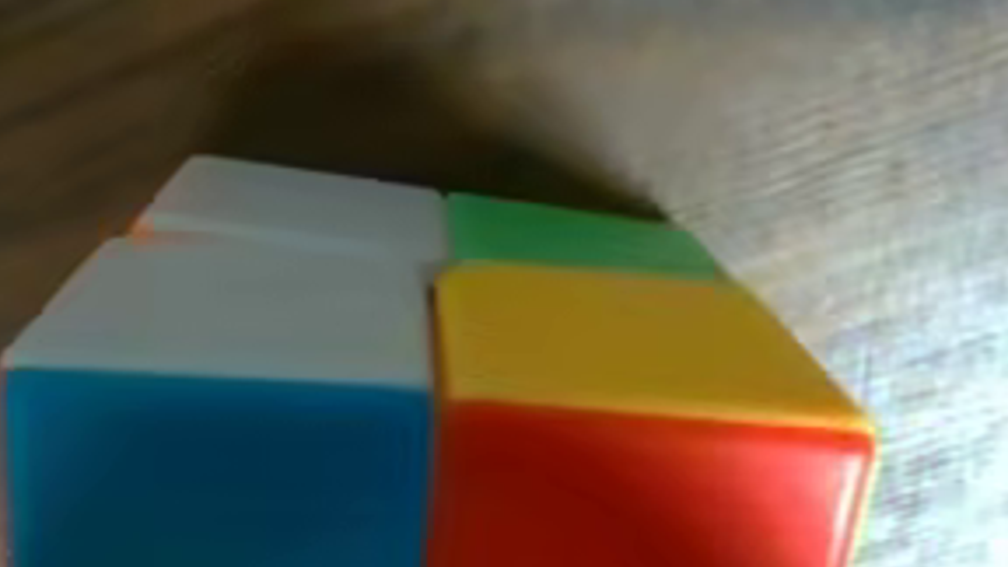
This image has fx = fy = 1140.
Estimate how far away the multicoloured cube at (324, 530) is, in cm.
6.8
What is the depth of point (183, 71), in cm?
10.9
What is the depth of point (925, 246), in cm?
11.3
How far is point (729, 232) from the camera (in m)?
0.11
